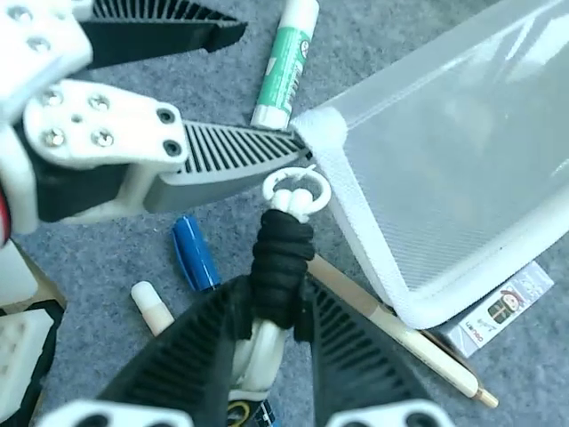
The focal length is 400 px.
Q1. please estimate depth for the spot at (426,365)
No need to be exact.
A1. 8 inches.

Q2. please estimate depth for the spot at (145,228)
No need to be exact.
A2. 9 inches.

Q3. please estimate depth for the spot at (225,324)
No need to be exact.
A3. 4 inches.

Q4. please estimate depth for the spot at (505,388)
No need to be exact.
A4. 8 inches.

